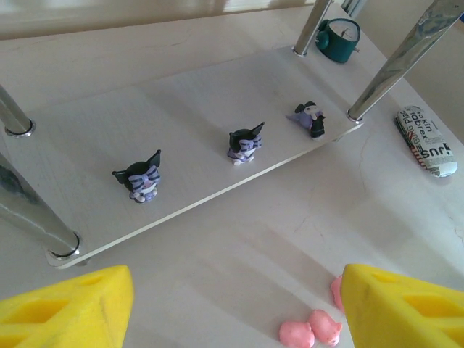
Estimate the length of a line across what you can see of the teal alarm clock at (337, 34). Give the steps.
Real size ≈ 9.4 cm
Edges: (327, 57), (345, 19)
Apparent size = sqrt((345 - 327)^2 + (57 - 19)^2) = 42 px
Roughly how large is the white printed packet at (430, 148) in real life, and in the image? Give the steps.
Real size ≈ 15.8 cm
Edges: (405, 107), (446, 175)
Apparent size = sqrt((446 - 405)^2 + (175 - 107)^2) = 79 px
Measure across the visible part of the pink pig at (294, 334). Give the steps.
Real size ≈ 4.2 cm
Edges: (279, 334), (313, 334)
Apparent size = 313 - 279 = 34 px
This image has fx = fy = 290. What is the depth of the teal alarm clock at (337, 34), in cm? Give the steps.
Distance = focal length * real size / apparent size = 290 * 9.4 / 42 = 64.9 cm
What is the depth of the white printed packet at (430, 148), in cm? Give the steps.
Distance = focal length * real size / apparent size = 290 * 15.8 / 79 = 58.0 cm
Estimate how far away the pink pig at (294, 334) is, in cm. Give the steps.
Distance = focal length * real size / apparent size = 290 * 4.2 / 34 = 35.8 cm
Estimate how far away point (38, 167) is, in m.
0.323
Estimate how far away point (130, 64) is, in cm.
50.7
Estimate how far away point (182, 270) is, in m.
0.369
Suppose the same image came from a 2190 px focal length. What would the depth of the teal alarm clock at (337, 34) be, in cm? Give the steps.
Distance = focal length * real size / apparent size = 2190 * 9.4 / 42 = 490.1 cm
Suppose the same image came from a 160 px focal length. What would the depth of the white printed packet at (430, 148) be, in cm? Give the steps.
Distance = focal length * real size / apparent size = 160 * 15.8 / 79 = 32.0 cm
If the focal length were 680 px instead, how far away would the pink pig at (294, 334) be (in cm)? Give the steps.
Distance = focal length * real size / apparent size = 680 * 4.2 / 34 = 84.0 cm
